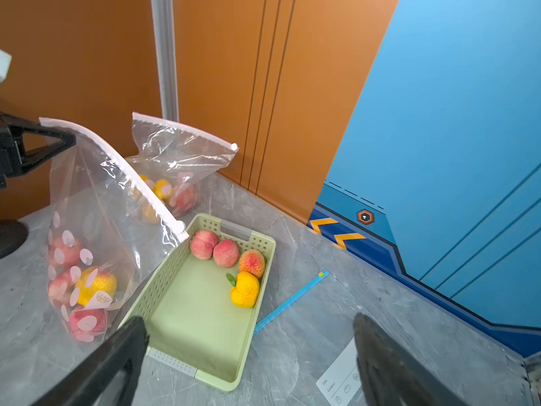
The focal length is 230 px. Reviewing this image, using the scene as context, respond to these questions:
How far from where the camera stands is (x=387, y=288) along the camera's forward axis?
2.080 ft

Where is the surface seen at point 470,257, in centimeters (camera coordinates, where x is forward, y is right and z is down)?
(56.8, 44.9, 11.5)

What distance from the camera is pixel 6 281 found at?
16.64 inches

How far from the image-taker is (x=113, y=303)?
350mm

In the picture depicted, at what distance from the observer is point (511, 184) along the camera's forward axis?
1.554 ft

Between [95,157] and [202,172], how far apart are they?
263 mm

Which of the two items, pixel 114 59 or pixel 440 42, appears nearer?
pixel 440 42

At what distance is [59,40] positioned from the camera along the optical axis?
0.478 m

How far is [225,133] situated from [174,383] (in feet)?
2.084

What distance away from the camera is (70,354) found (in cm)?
37.3

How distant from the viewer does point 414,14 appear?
0.424m

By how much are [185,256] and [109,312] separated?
0.188m

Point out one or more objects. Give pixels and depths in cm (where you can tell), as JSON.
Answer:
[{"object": "blue strip", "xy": [292, 299], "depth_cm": 54.3}, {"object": "zip-top bag", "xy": [100, 210]}, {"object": "green basket", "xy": [156, 281], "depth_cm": 43.0}, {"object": "white slider", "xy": [179, 227], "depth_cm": 27.9}, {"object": "yellow fruit", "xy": [244, 289], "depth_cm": 47.3}]

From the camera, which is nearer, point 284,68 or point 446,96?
point 446,96

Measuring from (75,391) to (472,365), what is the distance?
735 millimetres

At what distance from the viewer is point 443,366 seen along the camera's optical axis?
0.522 metres

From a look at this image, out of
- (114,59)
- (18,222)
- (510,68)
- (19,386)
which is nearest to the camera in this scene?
(19,386)

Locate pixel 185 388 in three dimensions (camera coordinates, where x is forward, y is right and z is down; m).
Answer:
(0.384, -0.148, 0.297)
